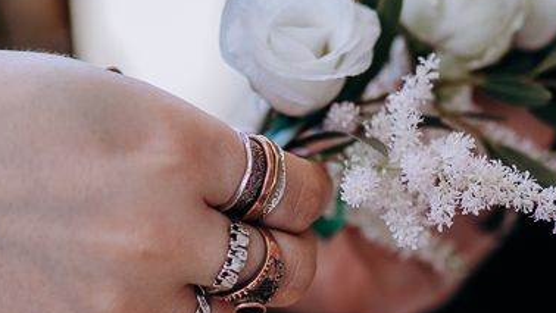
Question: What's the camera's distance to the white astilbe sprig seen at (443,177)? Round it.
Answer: Looking through the camera, the white astilbe sprig seen at (443,177) is about 37cm away.

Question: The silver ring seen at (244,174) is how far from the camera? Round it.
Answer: Looking through the camera, the silver ring seen at (244,174) is about 37cm away.

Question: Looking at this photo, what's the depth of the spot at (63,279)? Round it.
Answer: The spot at (63,279) lies at roughly 36cm from the camera.

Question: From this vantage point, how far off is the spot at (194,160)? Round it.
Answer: The z-distance from the camera to the spot at (194,160) is 36cm.

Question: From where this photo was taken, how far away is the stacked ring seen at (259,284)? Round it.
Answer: Looking through the camera, the stacked ring seen at (259,284) is about 38cm away.

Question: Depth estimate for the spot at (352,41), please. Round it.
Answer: The depth of the spot at (352,41) is 39cm.

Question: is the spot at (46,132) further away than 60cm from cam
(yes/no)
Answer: no

